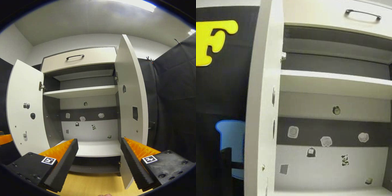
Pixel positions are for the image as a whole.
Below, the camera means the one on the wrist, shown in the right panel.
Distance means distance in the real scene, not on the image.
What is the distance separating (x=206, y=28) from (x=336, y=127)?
0.862 m

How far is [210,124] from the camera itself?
0.766m

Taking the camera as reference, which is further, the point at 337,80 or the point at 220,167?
the point at 220,167

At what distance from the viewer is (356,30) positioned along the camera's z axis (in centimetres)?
48.3

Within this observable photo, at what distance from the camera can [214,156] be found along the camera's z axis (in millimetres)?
743

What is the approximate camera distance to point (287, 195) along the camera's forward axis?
0.616 m

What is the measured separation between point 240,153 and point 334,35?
66.0 cm

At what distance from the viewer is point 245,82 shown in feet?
2.686

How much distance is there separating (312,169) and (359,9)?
2.289 feet

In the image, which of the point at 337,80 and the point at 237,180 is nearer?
the point at 337,80

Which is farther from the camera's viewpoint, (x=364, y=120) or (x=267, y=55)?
(x=364, y=120)

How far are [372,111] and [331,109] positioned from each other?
0.184 metres

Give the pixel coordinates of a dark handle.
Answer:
(225, 164)

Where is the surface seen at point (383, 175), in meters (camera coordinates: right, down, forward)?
(0.422, 0.386, 0.702)

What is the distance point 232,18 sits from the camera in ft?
2.897

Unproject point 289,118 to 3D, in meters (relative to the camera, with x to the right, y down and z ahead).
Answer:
(-0.017, 0.092, 0.727)

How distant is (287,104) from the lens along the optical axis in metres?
0.736

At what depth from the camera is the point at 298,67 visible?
757 mm
